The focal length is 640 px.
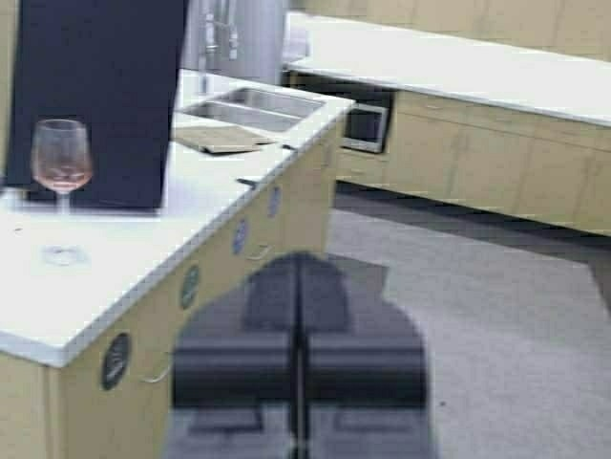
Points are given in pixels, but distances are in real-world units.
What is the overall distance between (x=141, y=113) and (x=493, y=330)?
1.982 meters

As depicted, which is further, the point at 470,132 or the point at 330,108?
the point at 470,132

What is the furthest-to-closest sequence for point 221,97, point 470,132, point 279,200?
point 470,132
point 221,97
point 279,200

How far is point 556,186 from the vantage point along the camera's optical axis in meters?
3.696

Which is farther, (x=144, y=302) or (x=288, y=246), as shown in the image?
(x=288, y=246)

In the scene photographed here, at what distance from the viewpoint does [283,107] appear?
2.532m

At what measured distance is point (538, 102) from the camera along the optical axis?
3647 mm

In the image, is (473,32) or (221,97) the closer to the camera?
(221,97)

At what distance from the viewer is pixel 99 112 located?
1126 millimetres

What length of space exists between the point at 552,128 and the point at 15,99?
315.6 cm

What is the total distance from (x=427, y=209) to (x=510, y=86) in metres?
0.889

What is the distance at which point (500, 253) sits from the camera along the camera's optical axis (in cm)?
349.4

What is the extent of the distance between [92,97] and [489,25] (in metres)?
3.168

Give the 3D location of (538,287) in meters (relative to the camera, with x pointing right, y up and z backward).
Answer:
(1.140, -0.191, -3.143)

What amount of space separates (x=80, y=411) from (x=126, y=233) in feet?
1.066

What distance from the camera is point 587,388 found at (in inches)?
93.19

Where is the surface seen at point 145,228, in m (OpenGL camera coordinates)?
(-0.294, 0.037, -1.148)

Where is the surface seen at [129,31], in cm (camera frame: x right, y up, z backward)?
(-30.9, 37.6, -109.6)

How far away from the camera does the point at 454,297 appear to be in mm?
2939

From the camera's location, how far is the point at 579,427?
214.2cm

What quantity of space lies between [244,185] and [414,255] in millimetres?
2017

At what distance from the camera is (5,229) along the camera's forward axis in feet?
3.505

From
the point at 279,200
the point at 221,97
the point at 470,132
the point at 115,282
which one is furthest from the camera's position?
the point at 470,132
